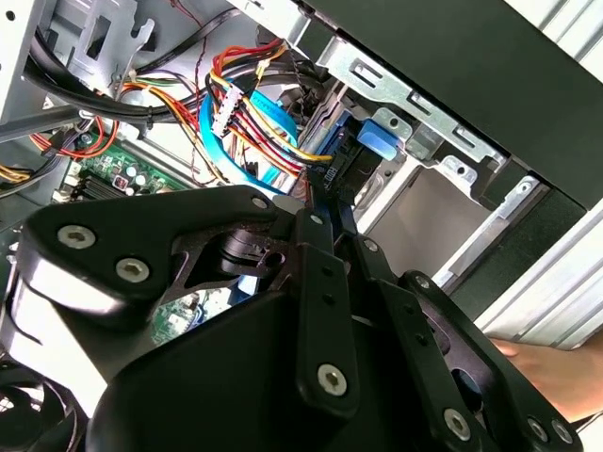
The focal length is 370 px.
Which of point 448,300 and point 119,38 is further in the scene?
point 119,38

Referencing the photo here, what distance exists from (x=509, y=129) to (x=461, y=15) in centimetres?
4.5

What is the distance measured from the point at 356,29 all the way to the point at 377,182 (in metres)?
0.21

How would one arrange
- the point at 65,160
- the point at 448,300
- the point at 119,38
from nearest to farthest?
the point at 448,300, the point at 119,38, the point at 65,160

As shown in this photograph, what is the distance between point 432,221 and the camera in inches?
9.32

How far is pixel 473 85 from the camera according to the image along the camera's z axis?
13.3 cm

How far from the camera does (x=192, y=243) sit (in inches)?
3.58

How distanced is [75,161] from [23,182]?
0.152 ft

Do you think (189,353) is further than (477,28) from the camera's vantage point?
No

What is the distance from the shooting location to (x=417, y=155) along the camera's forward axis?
0.537ft

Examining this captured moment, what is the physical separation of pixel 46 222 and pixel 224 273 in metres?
0.05

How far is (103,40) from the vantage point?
9.30 inches

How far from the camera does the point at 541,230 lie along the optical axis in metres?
0.15

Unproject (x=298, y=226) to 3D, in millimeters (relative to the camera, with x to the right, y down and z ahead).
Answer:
(-1, 1, 117)

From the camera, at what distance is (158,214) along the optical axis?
85 mm

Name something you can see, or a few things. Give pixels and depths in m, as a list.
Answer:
- disk [378,137]: 0.151 m

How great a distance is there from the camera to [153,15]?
28.1 cm

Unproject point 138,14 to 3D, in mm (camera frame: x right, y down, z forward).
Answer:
(-103, -133, 234)
